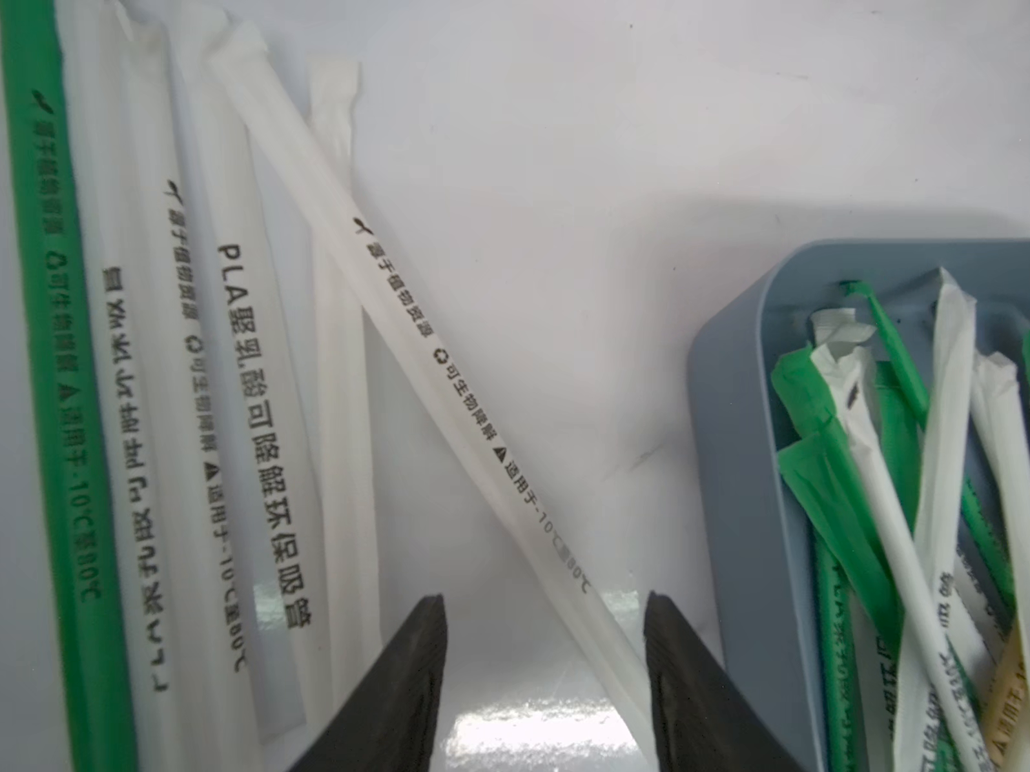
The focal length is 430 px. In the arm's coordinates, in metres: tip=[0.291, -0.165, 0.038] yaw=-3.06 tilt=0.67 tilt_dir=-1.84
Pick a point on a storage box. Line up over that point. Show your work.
Storage box: pixel (726, 375)
Going straight down, the gripper lands at: (523, 588)
Error right in the picture ≈ 0.050 m
Error up in the picture ≈ 0.054 m
Picture right, in the arm's axes = (cos(yaw), sin(yaw)) = (cos(-3.06), sin(-3.06)) = (-0.997, -0.082)
Picture up, in the arm's axes = (-sin(yaw), cos(yaw)) = (0.082, -0.997)
Move = error right × picture right + error up × picture up = 0.050 × (-0.997, -0.082) + 0.054 × (0.082, -0.997) = (-0.045, -0.058) m
New position = tip + move = (0.291, -0.165) + (-0.045, -0.058) = (0.246, -0.223) m
Length of the move = √((-0.045)² + (-0.058)²) = 0.073 m
Already lined up (within 0.02 m)? 0.073 ≥ 0.02, so no
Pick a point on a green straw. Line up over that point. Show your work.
Green straw: pixel (48, 337)
Going straight down, the gripper lands at: (523, 588)
Error right in the picture ≈ -0.113 m
Error up in the picture ≈ 0.059 m
Picture right, in the arm's axes = (cos(yaw), sin(yaw)) = (cos(-3.06), sin(-3.06)) = (-0.997, -0.082)
Picture up, in the arm's axes = (-sin(yaw), cos(yaw)) = (0.082, -0.997)
Move = error right × picture right + error up × picture up = -0.113 × (-0.997, -0.082) + 0.059 × (0.082, -0.997) = (0.117, -0.050) m
New position = tip + move = (0.291, -0.165) + (0.117, -0.050) = (0.408, -0.215) m
Length of the move = √(0.117² + (-0.050)²) = 0.127 m
Already lined up (within 0.02 m)? 0.127 ≥ 0.02, so no
